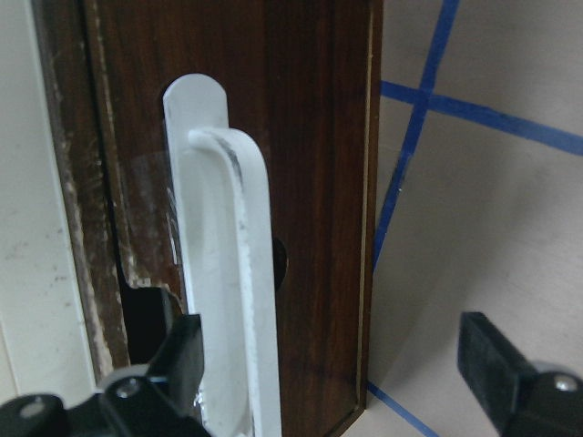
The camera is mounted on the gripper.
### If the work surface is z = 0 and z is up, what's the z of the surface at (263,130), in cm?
11.1 cm

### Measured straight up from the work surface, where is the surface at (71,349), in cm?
21.3 cm

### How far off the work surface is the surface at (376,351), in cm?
0.0 cm

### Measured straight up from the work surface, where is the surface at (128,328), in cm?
19.3 cm

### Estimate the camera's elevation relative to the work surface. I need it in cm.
26.2 cm

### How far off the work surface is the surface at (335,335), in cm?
4.7 cm

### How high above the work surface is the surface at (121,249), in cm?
19.1 cm

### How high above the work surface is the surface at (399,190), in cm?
0.0 cm

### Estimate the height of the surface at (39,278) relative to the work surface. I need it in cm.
21.9 cm

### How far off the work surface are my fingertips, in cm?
15.0 cm

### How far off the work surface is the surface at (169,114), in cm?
16.8 cm

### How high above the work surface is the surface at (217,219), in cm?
15.4 cm

